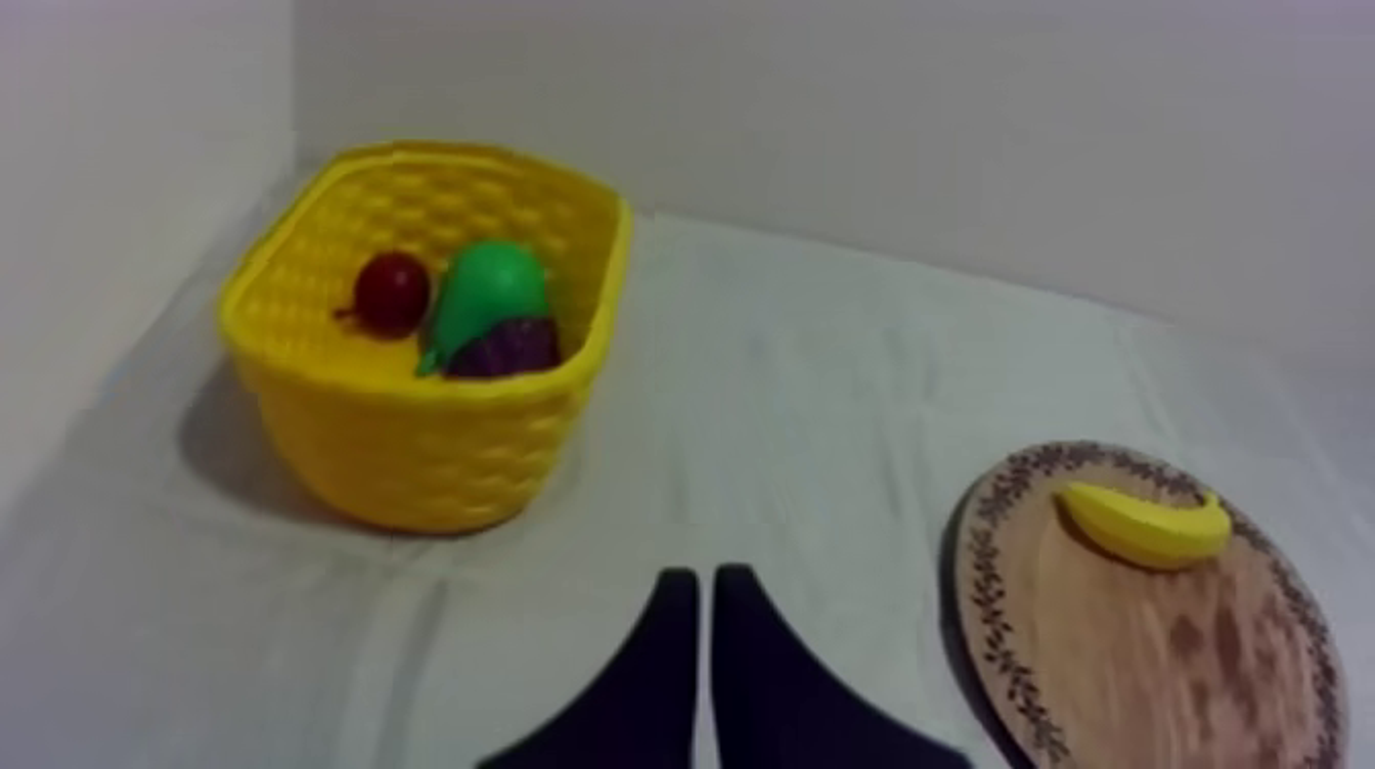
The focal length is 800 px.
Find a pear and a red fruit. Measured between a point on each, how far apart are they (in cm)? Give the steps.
Pear: at (485, 299), depth ~ 43.4 cm
Red fruit: at (389, 289), depth ~ 44.9 cm
Offset in the image plane ~ 6.6 cm
Depth offset = 44.9 - 43.4 = 1.5 cm
Total distance = sqrt(offset in the image plane**2 + depth offset**2) = sqrt(6.6**2 + 1.5**2) = 6.8 cm
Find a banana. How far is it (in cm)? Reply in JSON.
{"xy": [1142, 522], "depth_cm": 40.8}
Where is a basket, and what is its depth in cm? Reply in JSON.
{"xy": [430, 420], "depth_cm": 30.0}
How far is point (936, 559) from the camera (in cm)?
40.5
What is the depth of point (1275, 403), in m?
0.589
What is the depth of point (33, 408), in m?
0.342
